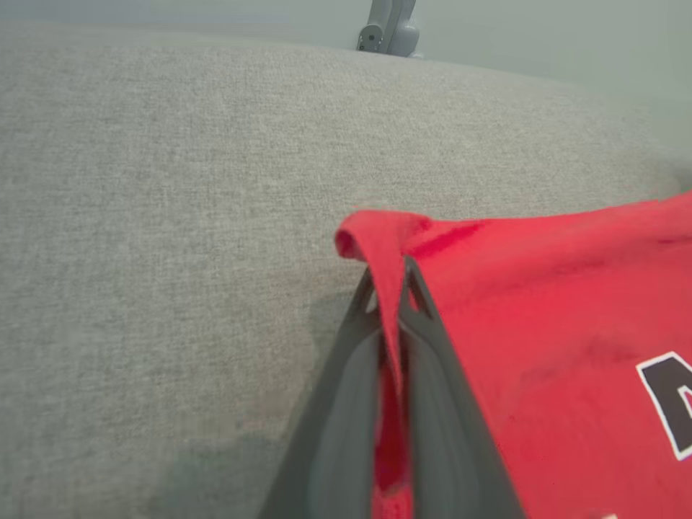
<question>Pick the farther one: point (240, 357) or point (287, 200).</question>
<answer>point (287, 200)</answer>
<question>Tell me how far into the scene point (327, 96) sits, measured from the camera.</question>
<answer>210 millimeters</answer>
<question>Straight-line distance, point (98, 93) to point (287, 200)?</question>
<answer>109 millimeters</answer>
